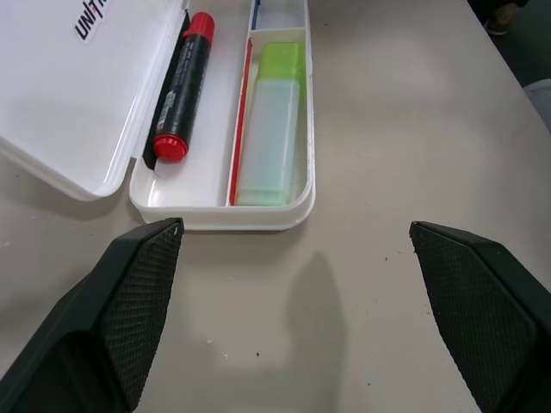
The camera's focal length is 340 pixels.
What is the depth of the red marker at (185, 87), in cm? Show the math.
True size ~ 1.8 cm
Edge pixels: (170, 84), (200, 91)
Apparent size = sqrt((200 - 170)**2 + (91 - 84)**2) = 31 px
Distance from the camera = focal length * true size / apparent size = 340 * 1.8 / 31 = 19.7 cm
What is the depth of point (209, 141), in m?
0.187
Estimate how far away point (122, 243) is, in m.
0.074
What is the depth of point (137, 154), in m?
0.172
